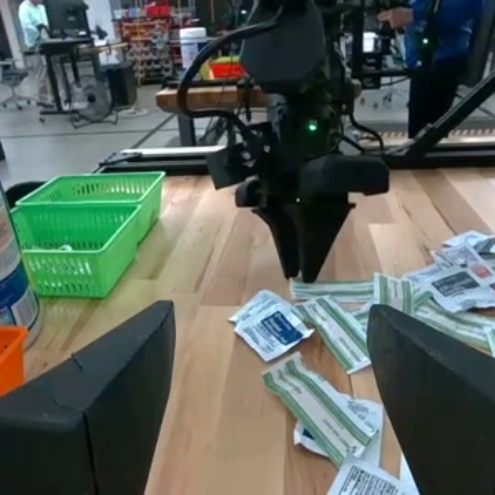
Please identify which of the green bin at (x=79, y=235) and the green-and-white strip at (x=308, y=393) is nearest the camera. green-and-white strip
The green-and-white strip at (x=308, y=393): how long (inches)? 3.4
